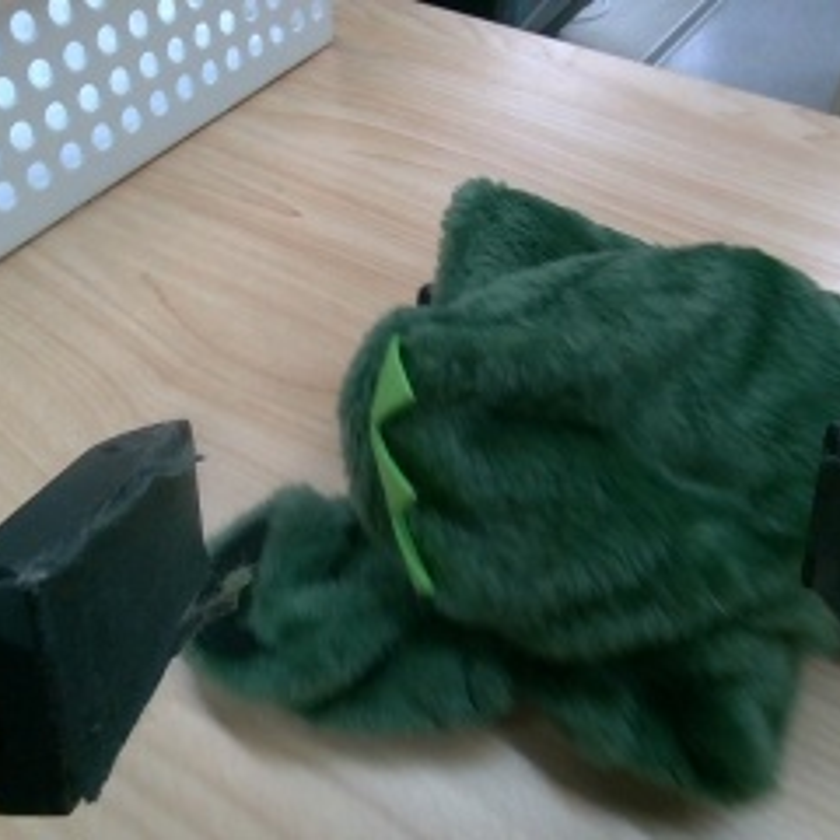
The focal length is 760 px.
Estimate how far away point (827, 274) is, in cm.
27.4
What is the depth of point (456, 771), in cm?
16.7
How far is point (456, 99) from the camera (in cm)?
35.3
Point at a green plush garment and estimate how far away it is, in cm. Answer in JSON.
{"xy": [617, 379], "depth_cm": 14.3}
